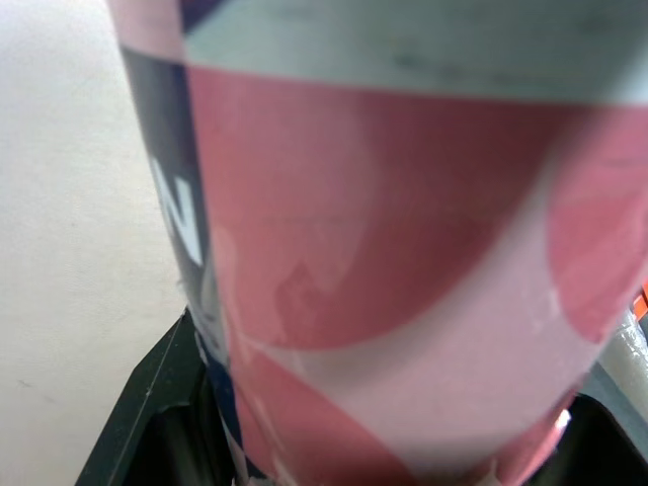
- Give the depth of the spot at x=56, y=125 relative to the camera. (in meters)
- 0.133 m
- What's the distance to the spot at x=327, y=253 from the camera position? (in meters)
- 0.048 m
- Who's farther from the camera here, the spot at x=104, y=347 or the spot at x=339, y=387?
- the spot at x=104, y=347
